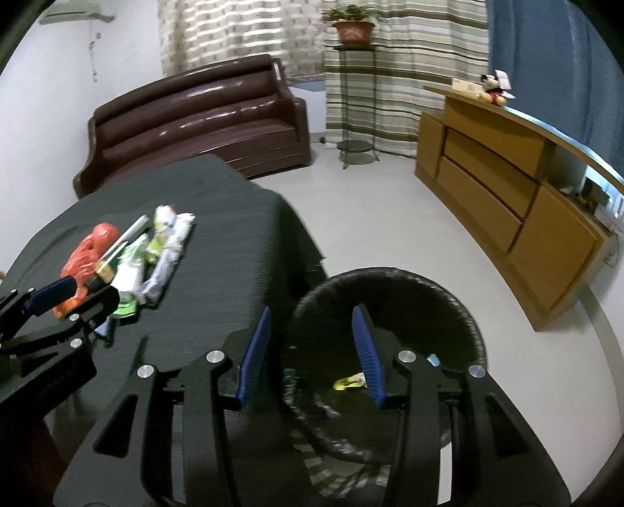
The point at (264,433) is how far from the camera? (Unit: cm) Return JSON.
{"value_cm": 12.3}
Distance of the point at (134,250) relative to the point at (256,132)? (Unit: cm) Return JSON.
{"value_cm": 161.6}
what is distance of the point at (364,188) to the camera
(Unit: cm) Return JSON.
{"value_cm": 146.4}
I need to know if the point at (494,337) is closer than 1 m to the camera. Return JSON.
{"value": true}
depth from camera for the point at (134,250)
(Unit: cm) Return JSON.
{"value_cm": 18.2}
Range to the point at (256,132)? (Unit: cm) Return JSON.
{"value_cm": 153.4}
